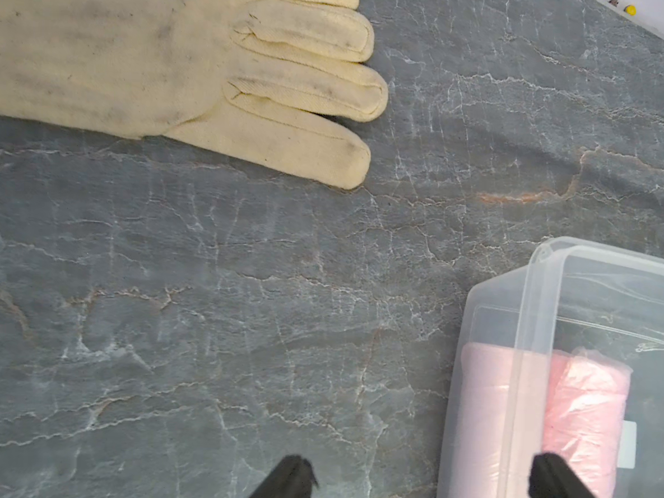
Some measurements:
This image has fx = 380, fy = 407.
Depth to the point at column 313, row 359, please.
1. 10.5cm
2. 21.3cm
2
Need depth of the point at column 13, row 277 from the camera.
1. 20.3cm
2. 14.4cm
1
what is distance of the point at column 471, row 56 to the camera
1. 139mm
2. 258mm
2
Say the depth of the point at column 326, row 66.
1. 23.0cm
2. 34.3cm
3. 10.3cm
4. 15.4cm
1
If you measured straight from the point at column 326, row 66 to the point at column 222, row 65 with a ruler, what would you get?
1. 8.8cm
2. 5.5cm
2
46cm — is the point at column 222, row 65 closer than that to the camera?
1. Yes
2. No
1
